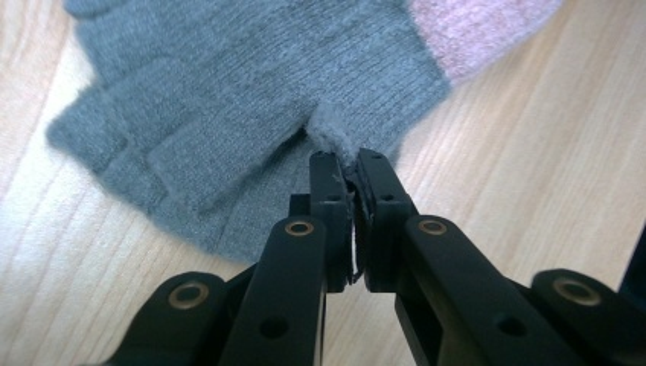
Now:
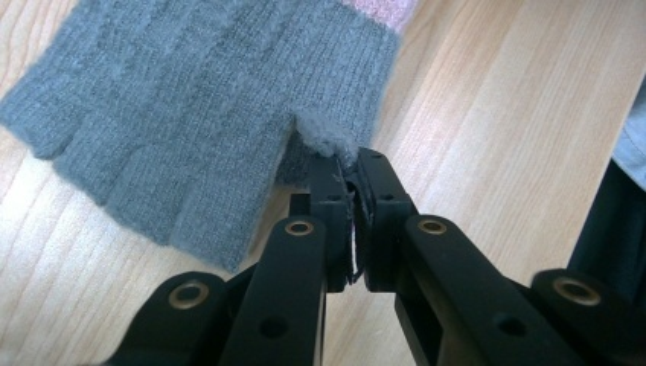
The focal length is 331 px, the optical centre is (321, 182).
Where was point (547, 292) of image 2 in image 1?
on the gripper
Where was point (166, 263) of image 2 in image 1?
hidden
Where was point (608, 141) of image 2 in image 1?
out of view
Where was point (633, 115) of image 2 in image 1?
out of view
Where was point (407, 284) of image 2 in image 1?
on the gripper
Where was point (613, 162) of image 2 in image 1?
out of view
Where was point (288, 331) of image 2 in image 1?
on the gripper
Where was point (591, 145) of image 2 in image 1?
out of view
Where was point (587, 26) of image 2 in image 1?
out of view
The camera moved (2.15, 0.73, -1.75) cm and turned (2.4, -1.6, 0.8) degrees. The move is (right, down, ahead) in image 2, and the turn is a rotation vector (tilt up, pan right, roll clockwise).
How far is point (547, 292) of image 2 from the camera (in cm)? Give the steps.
In image 1: it moves with the camera, so can't triangulate
Depth ≈ 5.7 cm
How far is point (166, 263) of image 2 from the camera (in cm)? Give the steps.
In image 1: hidden, so can't triangulate
Depth ≈ 13.7 cm
